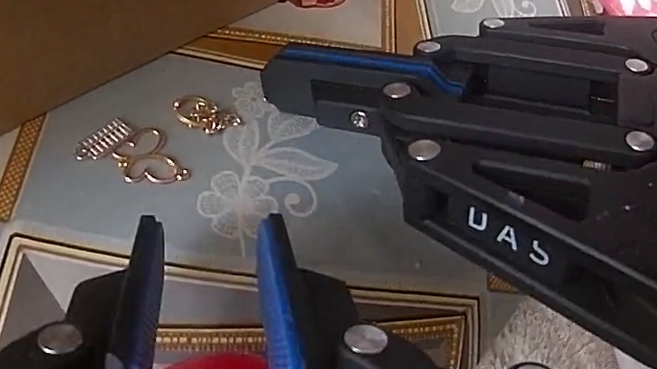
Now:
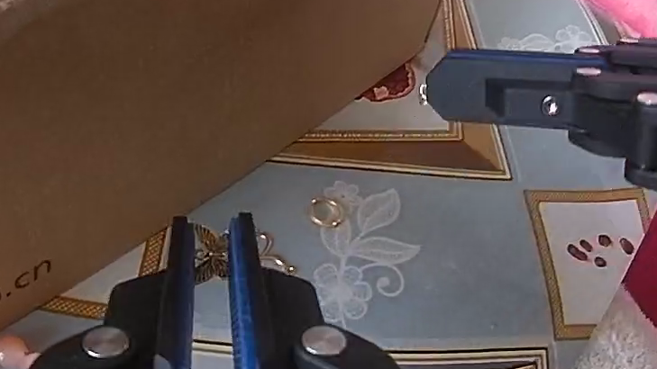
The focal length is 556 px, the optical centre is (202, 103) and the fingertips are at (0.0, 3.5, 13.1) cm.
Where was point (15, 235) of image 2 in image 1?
out of view
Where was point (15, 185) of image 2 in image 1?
out of view
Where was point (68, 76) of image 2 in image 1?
out of view
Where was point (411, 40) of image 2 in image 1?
out of view
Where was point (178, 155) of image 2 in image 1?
[58, 19]
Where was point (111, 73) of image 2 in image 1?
out of view
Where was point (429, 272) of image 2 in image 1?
[346, 195]
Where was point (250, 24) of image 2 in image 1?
out of view
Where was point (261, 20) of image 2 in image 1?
out of view
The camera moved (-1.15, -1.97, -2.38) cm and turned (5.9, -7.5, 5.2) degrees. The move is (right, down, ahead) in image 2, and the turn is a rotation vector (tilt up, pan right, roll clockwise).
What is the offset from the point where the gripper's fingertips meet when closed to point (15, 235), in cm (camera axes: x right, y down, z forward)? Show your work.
Match in image 1: out of view, so can't triangulate
Estimated depth: about 13.2 cm
Right of the camera: about -4.7 cm
Down from the camera: about 3.3 cm
From the fingertips = (right, down, depth) - fingertips = (-4.7, 3.3, 13.2) - (0.0, 3.5, 13.1) = (-4.7, -0.2, 0.1) cm
Between the fingers? maybe
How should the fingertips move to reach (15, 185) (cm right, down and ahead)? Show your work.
Match in image 1: out of view, so can't triangulate
Estimated depth: about 12.2 cm
Right of the camera: about -4.3 cm
Down from the camera: about 1.9 cm
From the fingertips = (right, down, depth) - fingertips = (-4.3, 1.9, 12.2) - (0.0, 3.5, 13.1) = (-4.3, -1.6, -0.9) cm
Between the fingers? maybe
